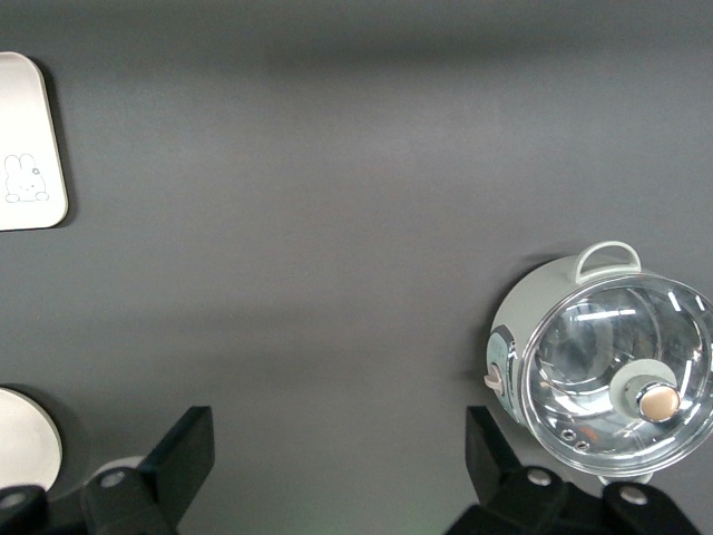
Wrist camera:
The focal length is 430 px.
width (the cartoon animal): 4.7 cm
